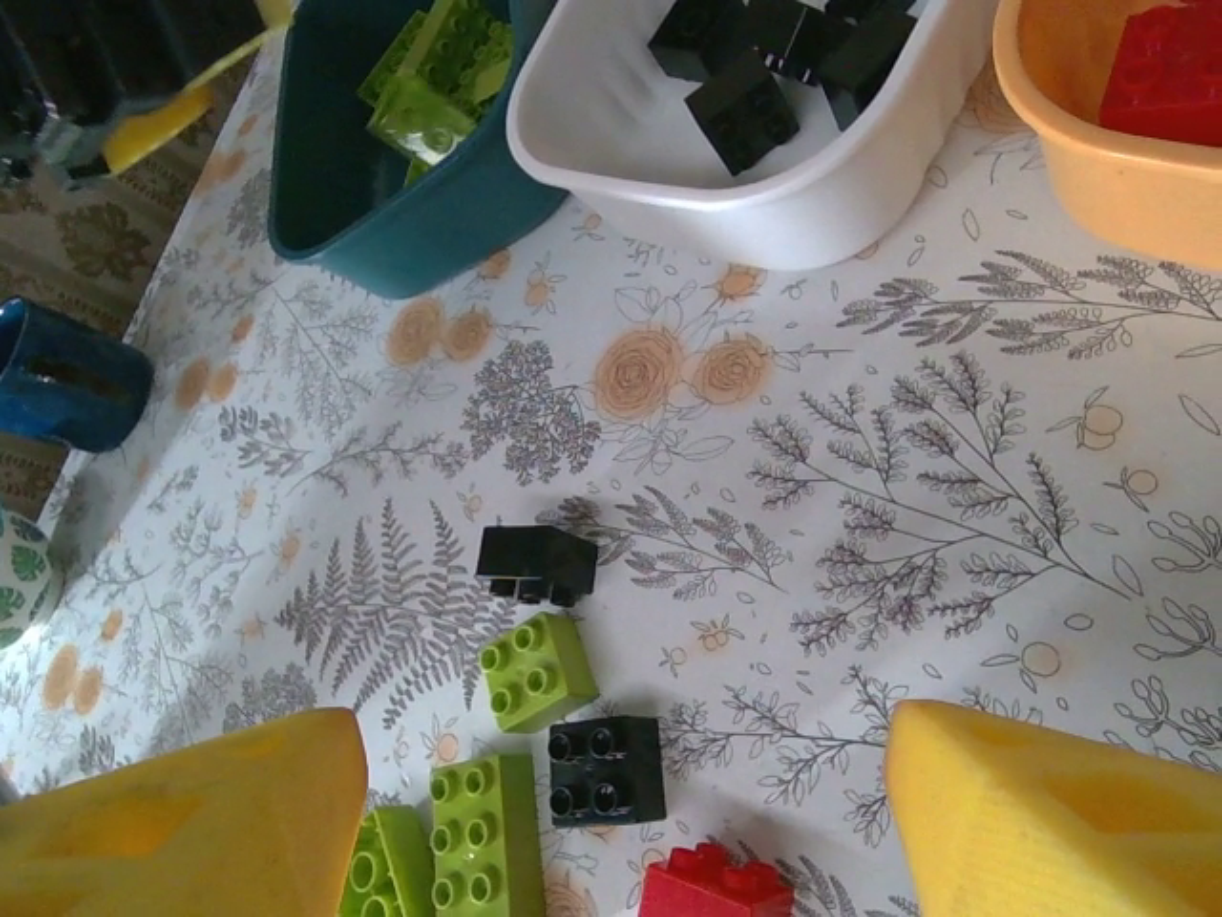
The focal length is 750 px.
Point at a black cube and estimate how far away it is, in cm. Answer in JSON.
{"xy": [608, 767], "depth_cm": 23.1}
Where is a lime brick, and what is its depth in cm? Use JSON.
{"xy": [537, 671], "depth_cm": 25.4}
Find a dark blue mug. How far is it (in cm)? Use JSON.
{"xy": [67, 373], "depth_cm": 48.4}
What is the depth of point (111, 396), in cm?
50.7
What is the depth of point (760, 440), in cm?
26.3
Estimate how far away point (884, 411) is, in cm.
24.3
